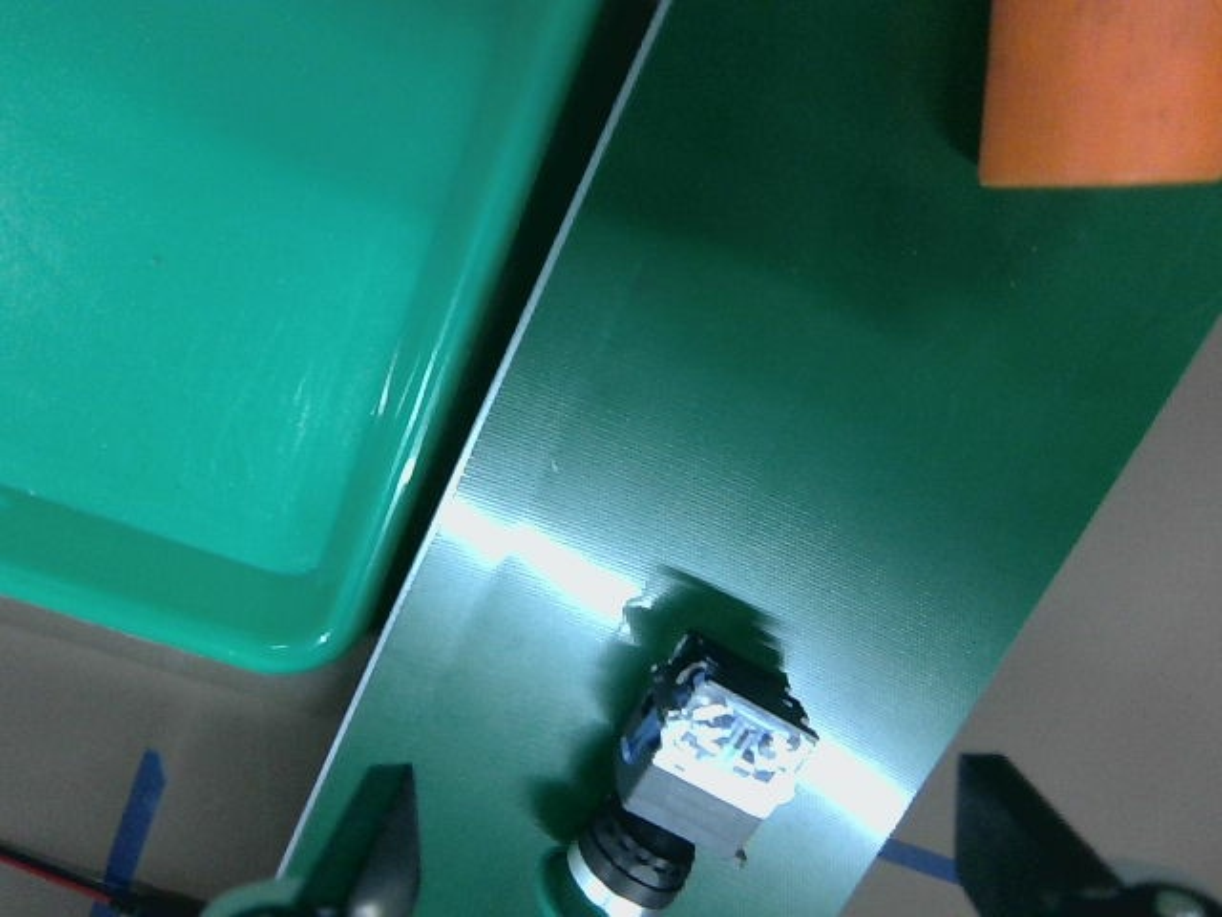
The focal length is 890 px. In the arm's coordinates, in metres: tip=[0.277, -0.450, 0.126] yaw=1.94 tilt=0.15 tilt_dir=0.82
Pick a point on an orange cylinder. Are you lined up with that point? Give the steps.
Orange cylinder: pixel (1104, 86)
Where the gripper would land: (645, 627)
Error right in the picture ~ 0.073 m
Error up in the picture ~ 0.117 m
Picture right, in the arm's axes = (cos(yaw), sin(yaw)) = (cos(1.94), sin(1.94)) = (-0.361, 0.933)
Picture up, in the arm's axes = (-sin(yaw), cos(yaw)) = (-0.933, -0.361)
Move = error right * picture right + error up * picture up = 0.073 * (-0.361, 0.933) + 0.117 * (-0.933, -0.361) = (-0.136, 0.026) m
Goal = tip + move = (0.277, -0.450) + (-0.136, 0.026) = (0.141, -0.424) m
Length of the move = sqrt((-0.136)**2 + 0.026**2) = 0.138 m
Lined up (within 0.02 m)? 0.138 >= 0.02, so no
